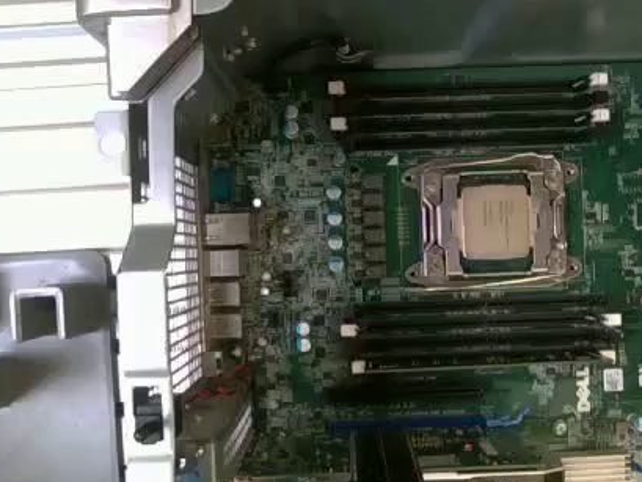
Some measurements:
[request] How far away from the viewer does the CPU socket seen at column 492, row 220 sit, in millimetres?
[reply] Approximately 351 mm.
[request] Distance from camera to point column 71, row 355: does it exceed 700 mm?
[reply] nope
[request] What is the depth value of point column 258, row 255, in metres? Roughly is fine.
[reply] The depth is 0.36 m.
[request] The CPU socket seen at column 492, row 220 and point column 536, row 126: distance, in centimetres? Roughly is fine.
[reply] 6 cm
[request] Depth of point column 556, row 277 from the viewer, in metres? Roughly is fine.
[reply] Estimated at 0.35 m.
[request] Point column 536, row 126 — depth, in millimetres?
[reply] Close to 356 mm.
